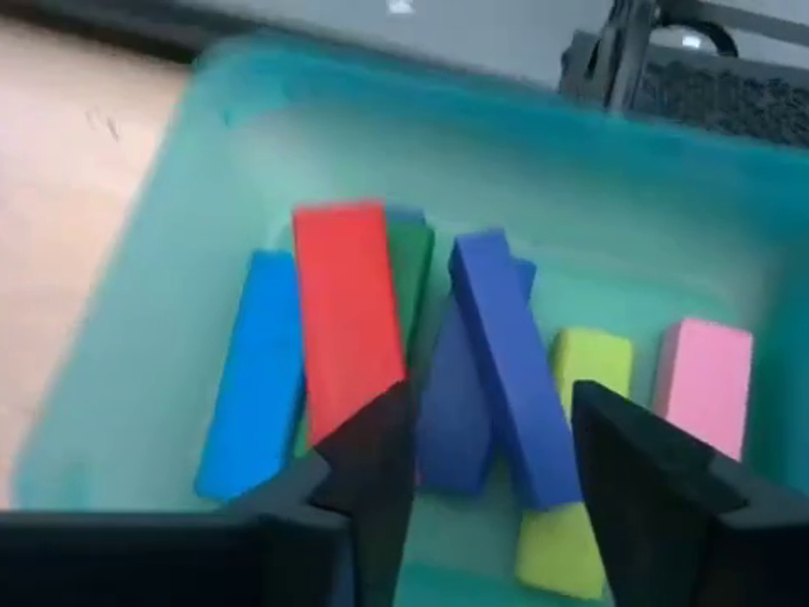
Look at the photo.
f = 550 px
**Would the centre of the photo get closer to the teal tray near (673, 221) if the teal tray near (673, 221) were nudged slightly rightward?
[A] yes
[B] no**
[B]

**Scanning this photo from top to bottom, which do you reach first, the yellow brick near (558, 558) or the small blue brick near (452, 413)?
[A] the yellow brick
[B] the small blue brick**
[B]

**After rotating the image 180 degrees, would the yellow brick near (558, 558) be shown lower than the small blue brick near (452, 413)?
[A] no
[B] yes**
[A]

